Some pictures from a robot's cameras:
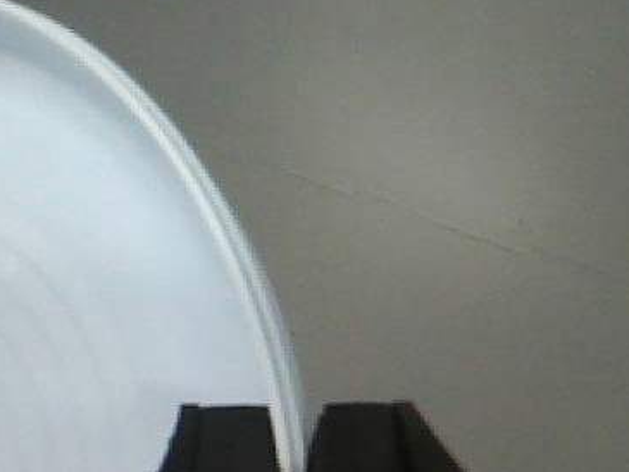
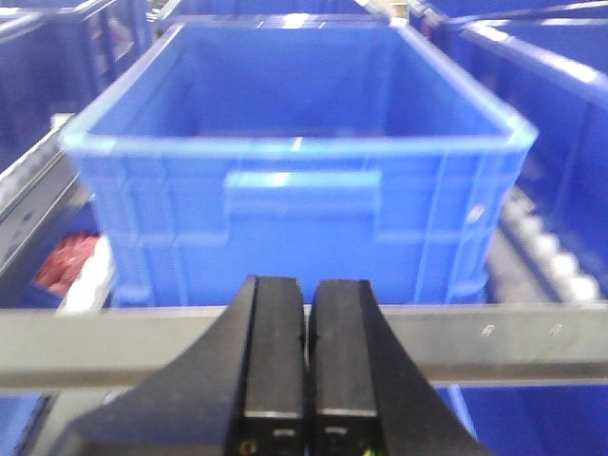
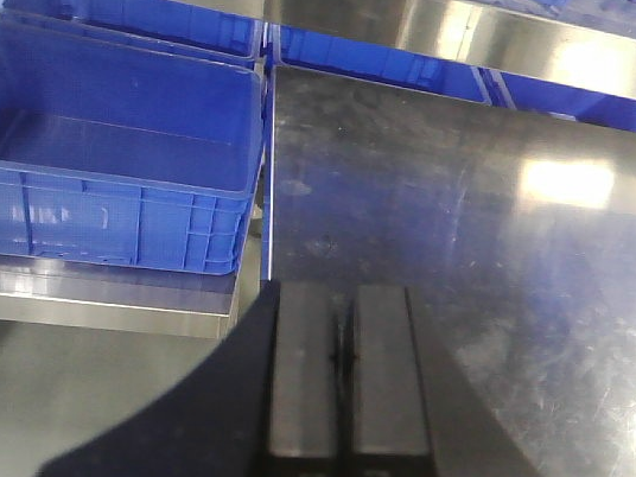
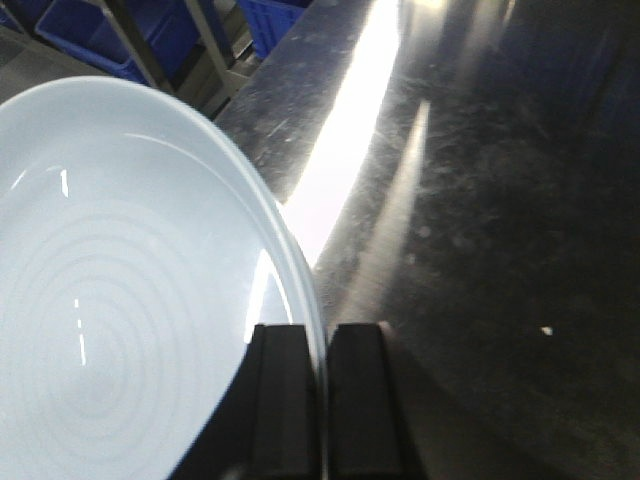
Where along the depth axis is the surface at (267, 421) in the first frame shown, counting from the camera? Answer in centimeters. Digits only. 10.4
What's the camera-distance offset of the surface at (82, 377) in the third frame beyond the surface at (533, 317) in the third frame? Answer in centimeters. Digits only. 77.2
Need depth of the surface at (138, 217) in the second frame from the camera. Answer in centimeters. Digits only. 34.1
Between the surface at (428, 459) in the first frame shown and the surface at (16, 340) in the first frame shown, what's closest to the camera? surface at (428, 459) in the first frame shown
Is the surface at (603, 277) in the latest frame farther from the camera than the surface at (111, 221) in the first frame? yes
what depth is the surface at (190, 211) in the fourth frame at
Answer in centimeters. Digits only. 14.8
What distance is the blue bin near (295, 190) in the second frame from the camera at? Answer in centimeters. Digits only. 31.7
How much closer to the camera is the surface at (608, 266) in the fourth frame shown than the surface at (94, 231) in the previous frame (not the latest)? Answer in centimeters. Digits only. 45.0
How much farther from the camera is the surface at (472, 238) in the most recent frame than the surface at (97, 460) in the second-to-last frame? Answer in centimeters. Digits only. 28.6
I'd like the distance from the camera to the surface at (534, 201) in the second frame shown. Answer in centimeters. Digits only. 54.2
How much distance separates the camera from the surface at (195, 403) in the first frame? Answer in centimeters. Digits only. 13.4
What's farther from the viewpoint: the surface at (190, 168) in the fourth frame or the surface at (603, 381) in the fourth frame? surface at (603, 381) in the fourth frame
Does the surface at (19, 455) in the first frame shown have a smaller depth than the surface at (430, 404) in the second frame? no
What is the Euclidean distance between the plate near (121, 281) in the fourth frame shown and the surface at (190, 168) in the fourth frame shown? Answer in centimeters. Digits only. 4.4
